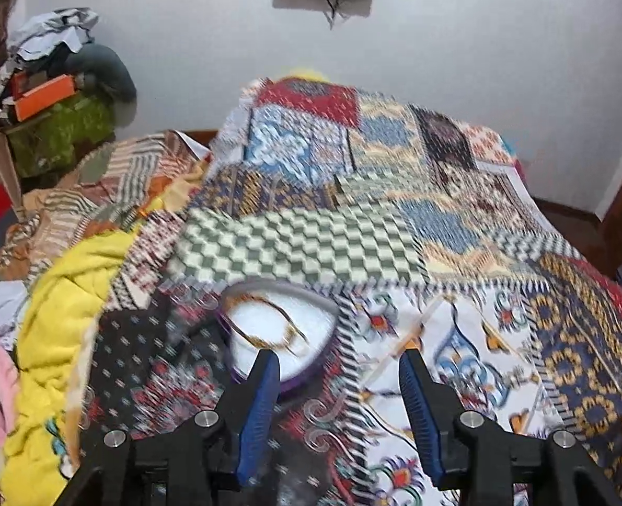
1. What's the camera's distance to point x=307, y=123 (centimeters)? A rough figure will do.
63 cm.
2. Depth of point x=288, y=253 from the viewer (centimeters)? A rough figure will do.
32 cm.
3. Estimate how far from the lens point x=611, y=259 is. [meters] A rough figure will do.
1.40 m.
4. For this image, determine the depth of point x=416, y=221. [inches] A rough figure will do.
15 in.
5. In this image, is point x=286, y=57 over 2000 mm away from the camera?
No.
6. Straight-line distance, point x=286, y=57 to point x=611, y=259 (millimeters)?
2237 mm.
